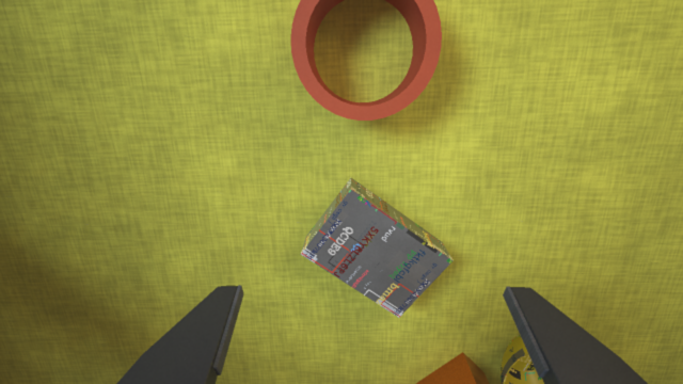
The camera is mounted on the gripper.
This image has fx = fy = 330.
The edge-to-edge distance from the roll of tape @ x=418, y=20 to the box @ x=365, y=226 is 53 millimetres.
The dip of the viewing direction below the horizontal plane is 72°.
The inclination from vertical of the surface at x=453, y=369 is 0°.
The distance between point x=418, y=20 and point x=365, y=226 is 149 millimetres.
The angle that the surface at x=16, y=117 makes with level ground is 0°.
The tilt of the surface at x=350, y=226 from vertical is 90°.
